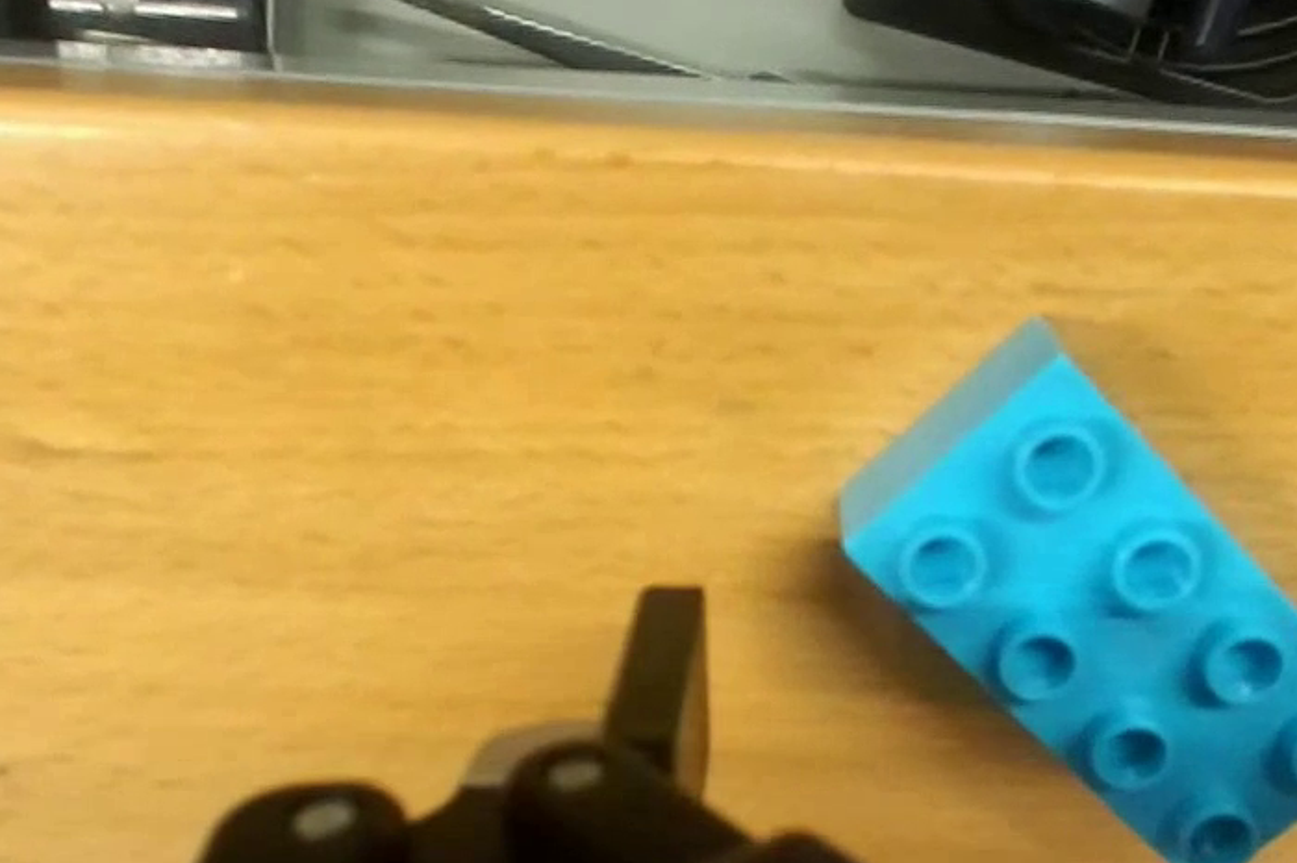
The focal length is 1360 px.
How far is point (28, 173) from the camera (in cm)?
18.0
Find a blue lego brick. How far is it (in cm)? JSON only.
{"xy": [1023, 525], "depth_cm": 17.1}
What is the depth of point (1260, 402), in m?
0.195
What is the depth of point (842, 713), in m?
0.213
